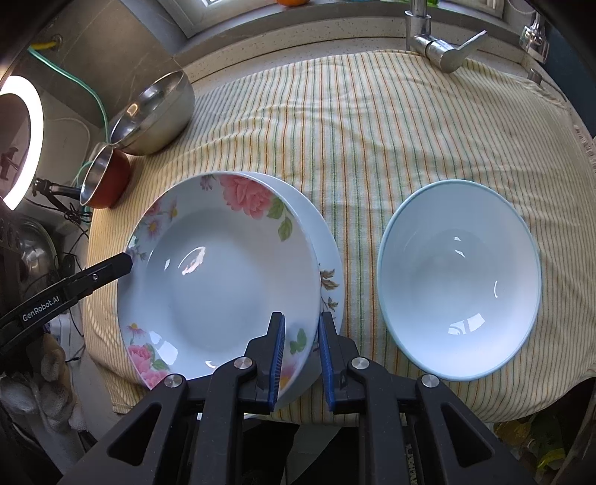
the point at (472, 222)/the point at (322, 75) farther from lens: the point at (322, 75)
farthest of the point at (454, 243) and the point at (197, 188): the point at (197, 188)
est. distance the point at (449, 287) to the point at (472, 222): 1.8 inches
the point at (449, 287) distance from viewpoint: 5.1 inches
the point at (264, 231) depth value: 5.9 inches
